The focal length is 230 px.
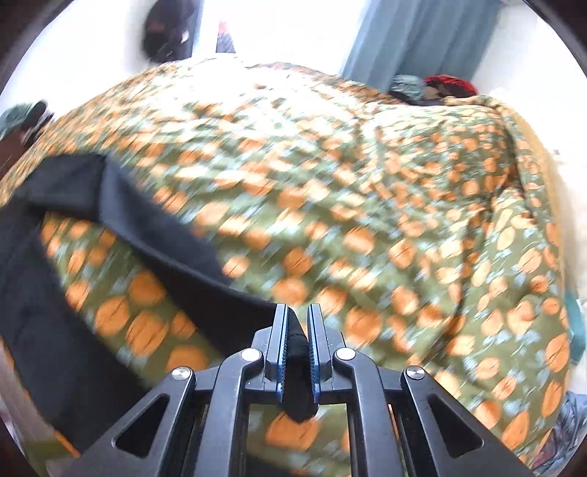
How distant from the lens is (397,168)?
50.5 cm

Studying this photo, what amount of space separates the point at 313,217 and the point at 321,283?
116 millimetres

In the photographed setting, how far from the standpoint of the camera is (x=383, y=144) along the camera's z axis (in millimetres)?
557

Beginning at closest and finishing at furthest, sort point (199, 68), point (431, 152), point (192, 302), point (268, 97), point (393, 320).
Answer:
point (192, 302) < point (393, 320) < point (431, 152) < point (268, 97) < point (199, 68)

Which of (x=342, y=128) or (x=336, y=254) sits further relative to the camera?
(x=342, y=128)

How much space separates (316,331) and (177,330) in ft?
0.621

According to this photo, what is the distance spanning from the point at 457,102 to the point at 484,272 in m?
1.063

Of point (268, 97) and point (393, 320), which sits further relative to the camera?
point (268, 97)

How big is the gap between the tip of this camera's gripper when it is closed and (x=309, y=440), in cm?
15.8

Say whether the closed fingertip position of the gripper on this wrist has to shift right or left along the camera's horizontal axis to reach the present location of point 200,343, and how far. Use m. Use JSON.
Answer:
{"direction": "left", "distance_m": 0.102}

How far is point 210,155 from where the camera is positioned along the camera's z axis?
40.0cm

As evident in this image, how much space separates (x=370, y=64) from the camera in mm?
1379

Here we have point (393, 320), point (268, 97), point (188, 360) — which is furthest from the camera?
point (268, 97)

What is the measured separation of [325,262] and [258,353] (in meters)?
0.244

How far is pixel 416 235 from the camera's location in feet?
1.226

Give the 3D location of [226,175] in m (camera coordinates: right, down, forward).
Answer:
(-0.124, -0.137, 0.376)

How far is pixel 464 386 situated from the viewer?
18.4 cm

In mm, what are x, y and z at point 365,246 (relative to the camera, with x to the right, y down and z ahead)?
(109, -8, 340)

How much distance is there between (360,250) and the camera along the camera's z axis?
33.2 centimetres

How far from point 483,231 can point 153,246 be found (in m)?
0.634

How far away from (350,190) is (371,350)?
0.295m

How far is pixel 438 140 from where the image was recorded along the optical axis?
0.525 metres

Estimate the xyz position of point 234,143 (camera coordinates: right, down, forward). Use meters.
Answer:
(-0.136, -0.239, 0.445)

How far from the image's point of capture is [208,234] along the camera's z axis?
0.995ft

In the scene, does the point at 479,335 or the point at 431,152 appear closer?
the point at 479,335

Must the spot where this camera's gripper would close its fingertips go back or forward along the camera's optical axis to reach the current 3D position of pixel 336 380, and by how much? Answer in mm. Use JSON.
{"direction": "back", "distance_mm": 60}

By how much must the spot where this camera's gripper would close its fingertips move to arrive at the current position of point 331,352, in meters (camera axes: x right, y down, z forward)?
(0.013, 0.003, -0.048)
